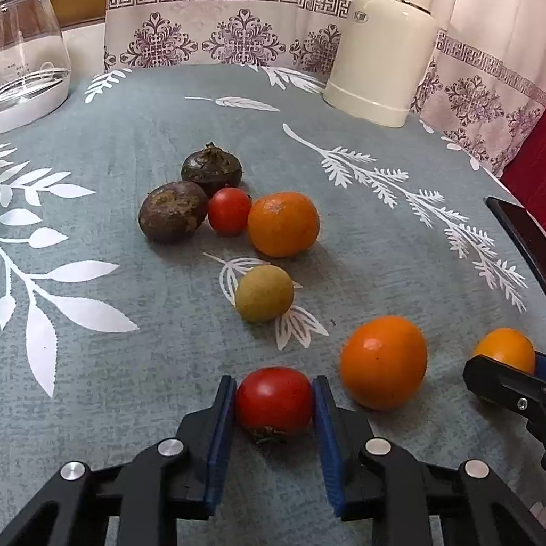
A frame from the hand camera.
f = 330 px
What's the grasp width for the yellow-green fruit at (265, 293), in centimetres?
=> 2.9 cm
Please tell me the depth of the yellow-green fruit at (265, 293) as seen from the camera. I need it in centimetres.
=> 14.4 cm
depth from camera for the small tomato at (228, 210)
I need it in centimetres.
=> 17.8 cm
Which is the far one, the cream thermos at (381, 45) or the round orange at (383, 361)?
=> The cream thermos
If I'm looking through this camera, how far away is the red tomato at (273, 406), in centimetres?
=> 10.8 cm
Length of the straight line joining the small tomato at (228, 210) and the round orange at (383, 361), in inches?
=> 4.5 in
